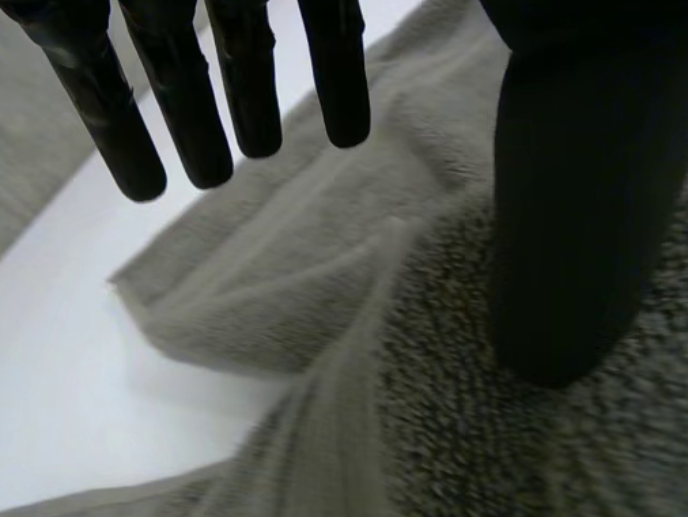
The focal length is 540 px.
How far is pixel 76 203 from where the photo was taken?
528 millimetres

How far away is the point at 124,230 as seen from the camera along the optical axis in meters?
0.43

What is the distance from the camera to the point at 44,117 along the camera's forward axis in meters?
0.57

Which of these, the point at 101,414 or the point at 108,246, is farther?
the point at 108,246

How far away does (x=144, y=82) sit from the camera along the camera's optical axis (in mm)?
650

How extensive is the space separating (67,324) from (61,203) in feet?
0.75

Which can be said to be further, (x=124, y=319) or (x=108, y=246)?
(x=108, y=246)

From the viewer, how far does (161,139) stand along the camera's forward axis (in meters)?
0.53

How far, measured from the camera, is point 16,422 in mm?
325

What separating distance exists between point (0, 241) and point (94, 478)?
14.90 inches

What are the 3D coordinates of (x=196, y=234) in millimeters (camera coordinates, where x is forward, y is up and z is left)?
(346, 15, 96)

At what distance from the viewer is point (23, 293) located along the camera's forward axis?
44.7 cm

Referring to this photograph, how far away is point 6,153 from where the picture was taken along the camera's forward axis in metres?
0.54

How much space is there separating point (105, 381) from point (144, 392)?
38 millimetres

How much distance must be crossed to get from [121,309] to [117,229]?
0.11 meters

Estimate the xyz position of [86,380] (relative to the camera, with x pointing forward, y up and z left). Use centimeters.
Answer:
(32.0, -7.4, 15.7)

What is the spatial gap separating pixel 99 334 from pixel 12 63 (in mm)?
368

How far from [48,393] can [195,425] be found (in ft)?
0.44

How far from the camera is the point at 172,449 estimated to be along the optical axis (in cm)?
25.5

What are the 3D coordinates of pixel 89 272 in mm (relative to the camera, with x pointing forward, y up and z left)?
(410, -11, 198)
